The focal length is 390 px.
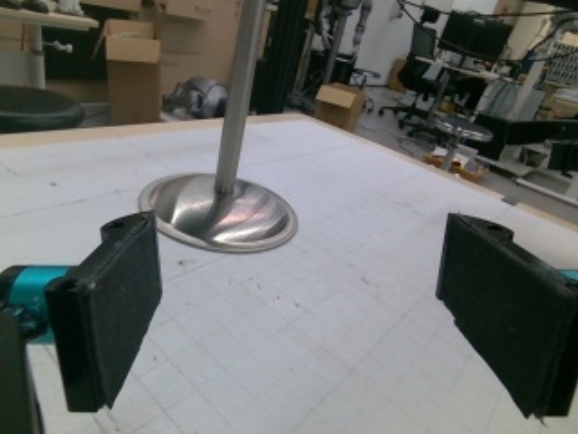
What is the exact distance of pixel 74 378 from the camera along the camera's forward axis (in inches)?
2.48

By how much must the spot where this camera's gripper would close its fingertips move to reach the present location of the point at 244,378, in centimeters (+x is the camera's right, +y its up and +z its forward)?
(-2.6, -8.1, 9.9)

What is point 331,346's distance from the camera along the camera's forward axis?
25.0 cm

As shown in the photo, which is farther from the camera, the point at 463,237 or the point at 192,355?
the point at 192,355

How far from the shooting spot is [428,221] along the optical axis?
1.520 feet

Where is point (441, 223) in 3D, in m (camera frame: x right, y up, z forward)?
(0.177, -0.007, 0.470)

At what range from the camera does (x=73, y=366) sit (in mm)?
63

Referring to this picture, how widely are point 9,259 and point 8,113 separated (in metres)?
0.984

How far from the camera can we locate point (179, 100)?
2.625 metres

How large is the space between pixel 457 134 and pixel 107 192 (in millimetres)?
2147

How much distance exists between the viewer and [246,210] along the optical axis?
36.3cm

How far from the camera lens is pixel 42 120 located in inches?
40.47

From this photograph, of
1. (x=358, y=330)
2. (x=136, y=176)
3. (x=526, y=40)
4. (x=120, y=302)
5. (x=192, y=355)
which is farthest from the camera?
(x=526, y=40)

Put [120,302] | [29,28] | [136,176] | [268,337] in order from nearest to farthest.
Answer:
[120,302] < [268,337] < [136,176] < [29,28]

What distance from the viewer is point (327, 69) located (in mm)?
3575

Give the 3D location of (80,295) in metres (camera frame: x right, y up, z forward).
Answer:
(-0.033, -0.013, 0.060)

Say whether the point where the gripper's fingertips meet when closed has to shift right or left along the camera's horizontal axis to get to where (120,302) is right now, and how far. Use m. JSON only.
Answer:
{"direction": "left", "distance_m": 0.033}

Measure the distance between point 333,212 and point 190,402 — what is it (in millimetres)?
270

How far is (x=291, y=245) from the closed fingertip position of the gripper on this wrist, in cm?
23.2

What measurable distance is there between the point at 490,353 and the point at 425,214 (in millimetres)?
413

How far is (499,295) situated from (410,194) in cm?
46.6

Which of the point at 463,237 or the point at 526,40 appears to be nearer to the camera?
the point at 463,237

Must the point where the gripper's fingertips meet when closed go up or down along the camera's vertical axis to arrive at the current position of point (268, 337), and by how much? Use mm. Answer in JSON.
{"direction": "down", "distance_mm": 67}

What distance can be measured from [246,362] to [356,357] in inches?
2.79

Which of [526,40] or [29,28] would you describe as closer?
[29,28]

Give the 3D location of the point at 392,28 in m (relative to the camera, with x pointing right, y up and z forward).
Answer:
(0.993, 1.820, 3.838)

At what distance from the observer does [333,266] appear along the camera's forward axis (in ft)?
1.084
